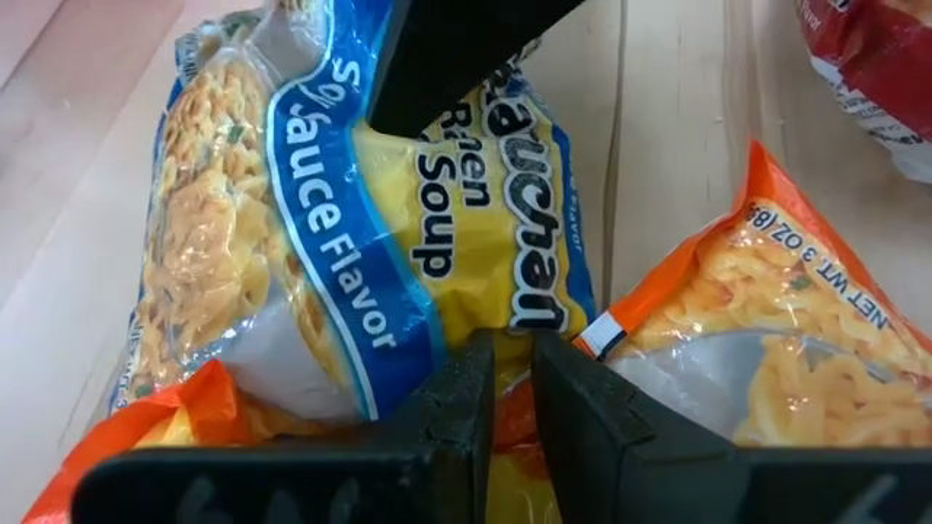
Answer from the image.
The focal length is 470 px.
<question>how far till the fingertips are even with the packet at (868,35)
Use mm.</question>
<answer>22 mm.</answer>
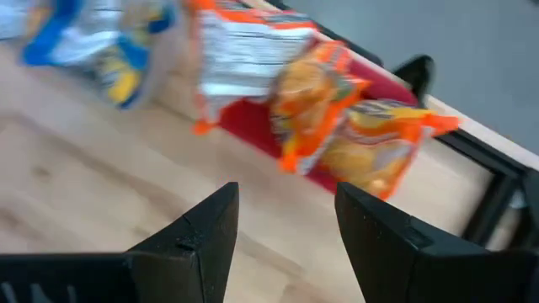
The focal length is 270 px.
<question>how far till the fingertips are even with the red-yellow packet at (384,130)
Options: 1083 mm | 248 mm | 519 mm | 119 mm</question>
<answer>119 mm</answer>
